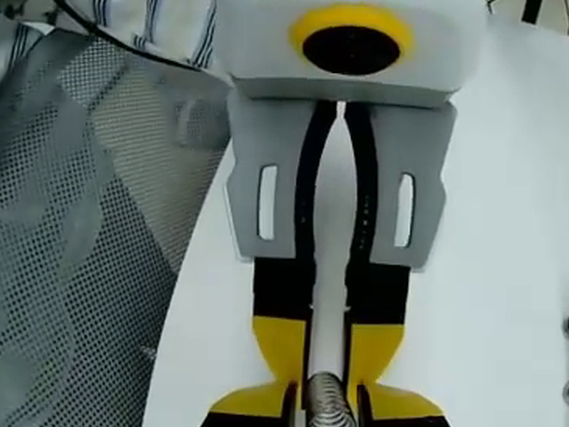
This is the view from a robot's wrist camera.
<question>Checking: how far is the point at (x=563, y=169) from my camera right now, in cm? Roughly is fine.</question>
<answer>roughly 21 centimeters</answer>
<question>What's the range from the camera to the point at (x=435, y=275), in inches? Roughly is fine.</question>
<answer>roughly 7 inches</answer>
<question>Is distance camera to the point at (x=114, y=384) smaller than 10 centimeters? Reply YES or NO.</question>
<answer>NO</answer>
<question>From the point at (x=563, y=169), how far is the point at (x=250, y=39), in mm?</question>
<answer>roughly 290 millimeters</answer>
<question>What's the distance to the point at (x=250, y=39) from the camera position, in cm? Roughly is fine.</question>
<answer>roughly 7 centimeters</answer>
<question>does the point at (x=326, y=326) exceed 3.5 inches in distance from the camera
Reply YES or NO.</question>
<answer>YES</answer>
